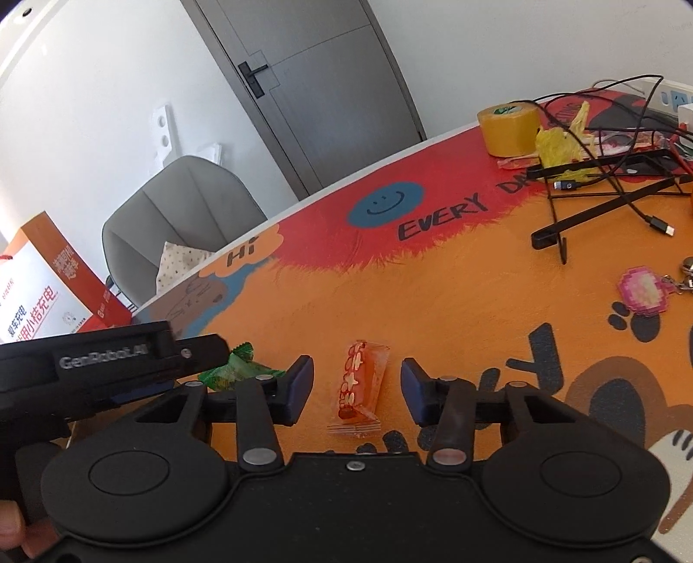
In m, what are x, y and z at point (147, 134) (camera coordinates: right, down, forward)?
(-1.192, -0.861, 1.419)

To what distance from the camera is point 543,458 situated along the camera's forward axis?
5.0 cm

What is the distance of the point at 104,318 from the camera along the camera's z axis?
397 millimetres

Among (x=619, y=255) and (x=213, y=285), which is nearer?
(x=619, y=255)

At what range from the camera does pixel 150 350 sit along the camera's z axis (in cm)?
9.9

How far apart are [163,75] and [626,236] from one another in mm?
1996

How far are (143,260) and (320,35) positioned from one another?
1456 mm

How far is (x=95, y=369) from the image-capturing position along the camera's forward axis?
3.09 inches

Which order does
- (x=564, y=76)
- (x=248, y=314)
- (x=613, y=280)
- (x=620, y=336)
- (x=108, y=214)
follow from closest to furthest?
(x=620, y=336), (x=613, y=280), (x=248, y=314), (x=564, y=76), (x=108, y=214)

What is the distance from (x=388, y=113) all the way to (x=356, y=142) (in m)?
0.262

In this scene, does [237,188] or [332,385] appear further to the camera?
[237,188]

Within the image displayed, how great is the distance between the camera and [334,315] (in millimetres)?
269

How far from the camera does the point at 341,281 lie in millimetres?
298

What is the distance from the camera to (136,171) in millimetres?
1514

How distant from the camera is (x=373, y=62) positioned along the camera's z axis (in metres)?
1.499

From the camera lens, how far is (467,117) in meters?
1.169

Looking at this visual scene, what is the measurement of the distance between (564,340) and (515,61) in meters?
0.894

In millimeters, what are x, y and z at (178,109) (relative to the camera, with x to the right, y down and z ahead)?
(-982, -975, 1400)

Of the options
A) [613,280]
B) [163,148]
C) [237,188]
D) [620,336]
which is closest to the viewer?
[620,336]

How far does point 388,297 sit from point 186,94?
70.98 inches

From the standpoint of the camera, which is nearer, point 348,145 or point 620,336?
point 620,336

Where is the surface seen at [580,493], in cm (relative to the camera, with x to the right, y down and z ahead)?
(4.0, 3.7, 3.8)

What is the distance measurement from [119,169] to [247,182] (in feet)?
2.759
